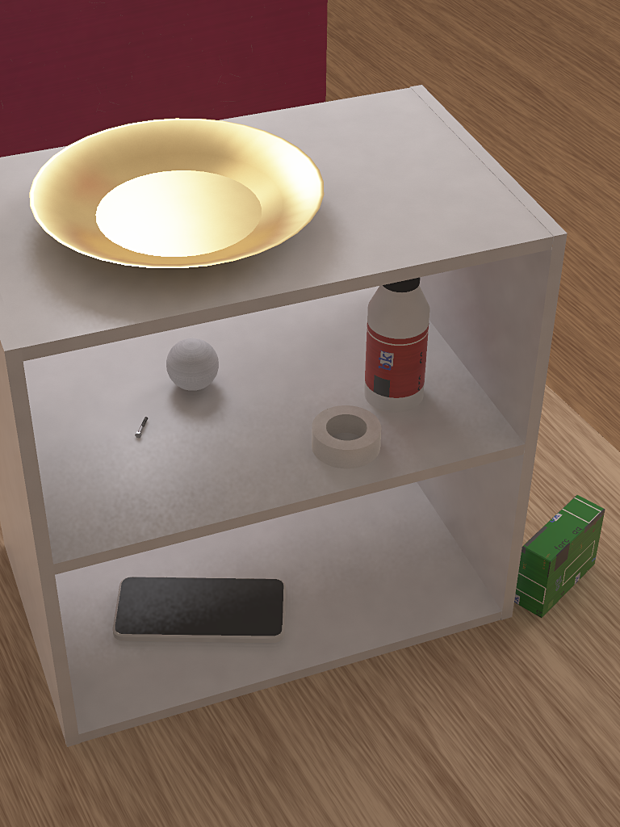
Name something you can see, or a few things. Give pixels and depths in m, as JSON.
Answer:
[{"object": "box", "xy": [559, 556], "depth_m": 1.210}, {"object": "bottle", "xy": [396, 346], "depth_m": 1.103}]

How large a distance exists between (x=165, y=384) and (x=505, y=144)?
7.336 feet

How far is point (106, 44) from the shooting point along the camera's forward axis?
1592 mm

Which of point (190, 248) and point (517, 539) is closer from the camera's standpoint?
point (190, 248)

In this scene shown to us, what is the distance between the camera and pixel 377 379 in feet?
3.710

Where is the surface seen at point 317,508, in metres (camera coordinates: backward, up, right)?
(-1.336, -0.089, 0.007)

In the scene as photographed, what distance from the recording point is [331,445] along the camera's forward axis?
1.083m

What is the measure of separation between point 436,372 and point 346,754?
32.0 centimetres

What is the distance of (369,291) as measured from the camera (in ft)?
4.193

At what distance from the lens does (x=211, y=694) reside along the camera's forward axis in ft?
3.813

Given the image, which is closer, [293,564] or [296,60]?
[293,564]

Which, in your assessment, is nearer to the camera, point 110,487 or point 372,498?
point 110,487

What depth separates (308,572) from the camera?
1.271 m

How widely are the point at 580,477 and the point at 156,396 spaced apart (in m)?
0.460

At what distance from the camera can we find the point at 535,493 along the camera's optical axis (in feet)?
4.496

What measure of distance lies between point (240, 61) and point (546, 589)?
792mm

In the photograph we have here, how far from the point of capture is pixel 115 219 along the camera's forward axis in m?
1.000

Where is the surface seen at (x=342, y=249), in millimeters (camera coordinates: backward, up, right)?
(-979, 113, 23)
